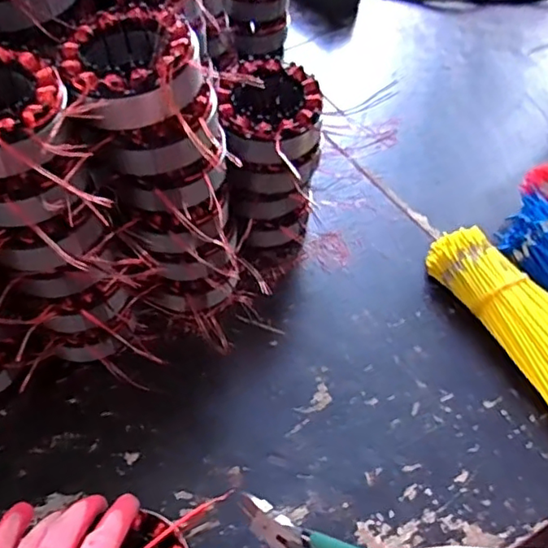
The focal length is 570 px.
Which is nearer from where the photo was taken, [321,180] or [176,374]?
[176,374]

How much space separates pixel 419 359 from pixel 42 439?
32.0cm

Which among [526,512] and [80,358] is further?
[80,358]

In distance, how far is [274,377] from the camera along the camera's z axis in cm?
48.0

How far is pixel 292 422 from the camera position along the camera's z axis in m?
0.453

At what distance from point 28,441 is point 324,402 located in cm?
24.1

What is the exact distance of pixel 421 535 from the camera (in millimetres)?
399

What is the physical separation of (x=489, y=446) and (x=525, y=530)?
66 millimetres

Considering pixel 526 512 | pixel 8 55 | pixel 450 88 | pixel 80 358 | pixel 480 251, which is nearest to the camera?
pixel 8 55

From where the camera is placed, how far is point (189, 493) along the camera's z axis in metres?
0.406

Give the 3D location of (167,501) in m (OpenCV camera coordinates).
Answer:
(-0.079, 0.169, 0.400)

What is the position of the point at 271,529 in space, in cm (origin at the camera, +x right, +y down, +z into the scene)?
(-0.2, 16.3, 34.8)

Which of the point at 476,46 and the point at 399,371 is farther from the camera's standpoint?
the point at 476,46

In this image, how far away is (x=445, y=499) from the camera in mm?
419

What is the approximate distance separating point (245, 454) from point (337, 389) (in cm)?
9.6

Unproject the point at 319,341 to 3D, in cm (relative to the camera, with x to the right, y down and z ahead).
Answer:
(3.8, 6.1, 50.4)

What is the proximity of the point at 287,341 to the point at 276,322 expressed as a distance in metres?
0.022

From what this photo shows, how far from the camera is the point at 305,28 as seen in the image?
837 mm

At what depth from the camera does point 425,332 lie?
0.517 metres

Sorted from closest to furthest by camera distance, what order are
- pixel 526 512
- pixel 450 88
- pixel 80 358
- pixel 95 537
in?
pixel 95 537 → pixel 526 512 → pixel 80 358 → pixel 450 88

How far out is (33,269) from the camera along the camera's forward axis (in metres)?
0.377

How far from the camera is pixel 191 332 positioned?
0.499 metres

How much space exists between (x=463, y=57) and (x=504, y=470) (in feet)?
1.807
